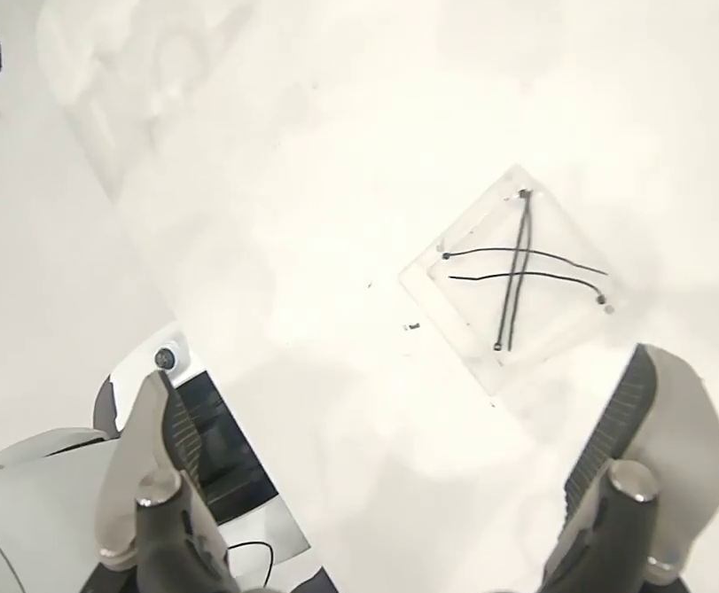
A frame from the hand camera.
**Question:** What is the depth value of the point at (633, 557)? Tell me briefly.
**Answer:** Roughly 2.4 inches from the viewpoint.

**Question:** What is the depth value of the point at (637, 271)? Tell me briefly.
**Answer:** Roughly 9.0 inches from the viewpoint.

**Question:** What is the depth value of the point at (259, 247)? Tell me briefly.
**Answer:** Roughly 13.8 inches from the viewpoint.

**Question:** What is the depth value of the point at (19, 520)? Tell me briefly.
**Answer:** Roughly 14.9 inches from the viewpoint.

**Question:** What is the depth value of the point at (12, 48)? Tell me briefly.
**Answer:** Roughly 69.2 inches from the viewpoint.

